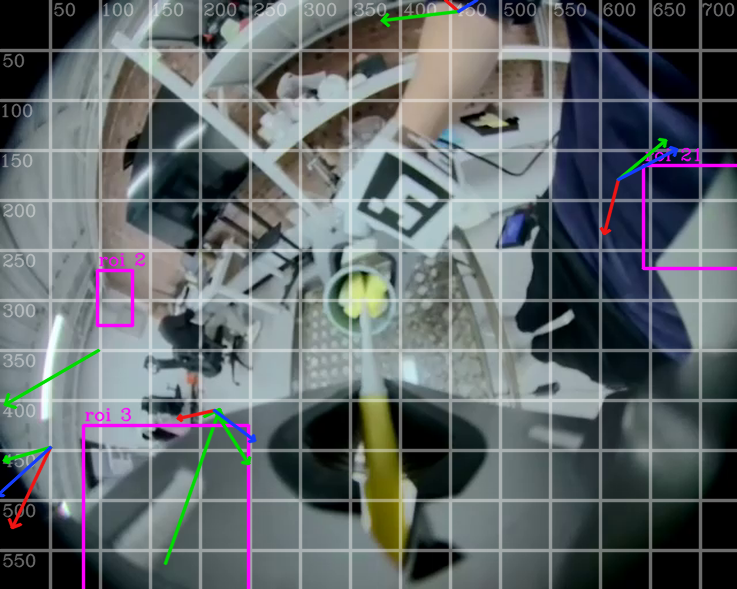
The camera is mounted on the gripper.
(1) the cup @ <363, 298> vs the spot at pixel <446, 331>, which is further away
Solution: The spot at pixel <446, 331>
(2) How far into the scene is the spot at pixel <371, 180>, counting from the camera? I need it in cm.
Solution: About 9.7 centimetres
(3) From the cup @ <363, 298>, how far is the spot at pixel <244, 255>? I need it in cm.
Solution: About 190.3 centimetres
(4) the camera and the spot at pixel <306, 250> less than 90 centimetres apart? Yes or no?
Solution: No
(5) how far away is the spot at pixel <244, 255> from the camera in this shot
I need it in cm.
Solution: About 154.8 centimetres
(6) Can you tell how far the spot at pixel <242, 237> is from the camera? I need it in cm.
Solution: About 143.5 centimetres
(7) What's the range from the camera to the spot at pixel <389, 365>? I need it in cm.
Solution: About 39.8 centimetres
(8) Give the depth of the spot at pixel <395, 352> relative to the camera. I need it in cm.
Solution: About 40.4 centimetres
